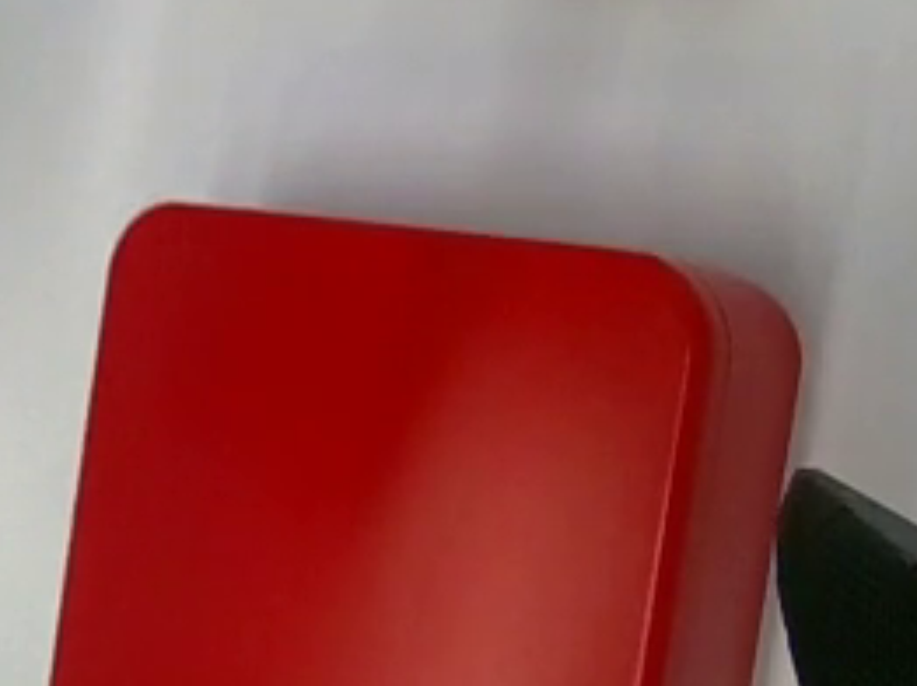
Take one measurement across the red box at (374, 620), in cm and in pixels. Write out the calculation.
Real size ≈ 18.8 cm
Edges: (68, 574), (750, 678)
Size in the image = √((750 - 68)² + (678 - 574)²) = 690 px
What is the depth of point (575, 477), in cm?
30.7
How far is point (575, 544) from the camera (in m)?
0.306
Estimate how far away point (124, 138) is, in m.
0.485
